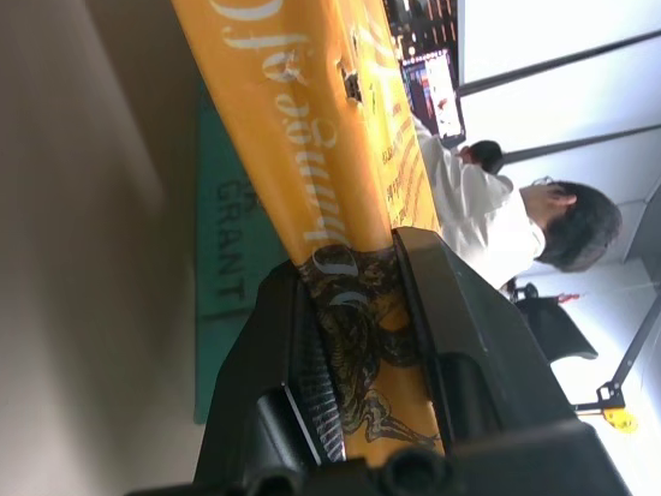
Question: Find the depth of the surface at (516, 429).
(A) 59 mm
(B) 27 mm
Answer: A

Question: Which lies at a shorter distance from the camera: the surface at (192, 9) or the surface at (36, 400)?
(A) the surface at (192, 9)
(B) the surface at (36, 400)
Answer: A

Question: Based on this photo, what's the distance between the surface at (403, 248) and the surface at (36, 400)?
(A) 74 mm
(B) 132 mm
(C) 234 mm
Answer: A

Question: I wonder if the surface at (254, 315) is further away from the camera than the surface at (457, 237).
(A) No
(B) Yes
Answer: A

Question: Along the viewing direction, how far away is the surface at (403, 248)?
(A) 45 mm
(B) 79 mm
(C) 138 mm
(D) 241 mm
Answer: B

